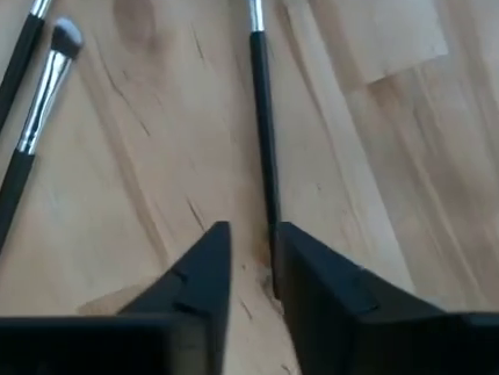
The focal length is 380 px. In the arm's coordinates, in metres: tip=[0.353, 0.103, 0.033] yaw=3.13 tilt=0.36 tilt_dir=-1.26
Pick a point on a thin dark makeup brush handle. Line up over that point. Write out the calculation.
Thin dark makeup brush handle: at (31, 33)
Where the gripper would land: (261, 216)
Error right in the picture ≈ -0.092 m
Error up in the picture ≈ 0.072 m
Picture right, in the arm's axes = (cos(yaw), sin(yaw)) = (cos(3.13), sin(3.13)) = (-1.000, 0.012)
Picture up, in the arm's axes = (-sin(yaw), cos(yaw)) = (-0.012, -1.000)
Move = error right × picture right + error up × picture up = -0.092 × (-1.000, 0.012) + 0.072 × (-0.012, -1.000) = (0.091, -0.073) m
Target = tip + move = (0.353, 0.103) + (0.091, -0.073) = (0.444, 0.030) m
Length of the move = √(0.091² + (-0.073)²) = 0.117 m
Lined up to begin with (within 0.02 m)? 0.117 ≥ 0.02, so no
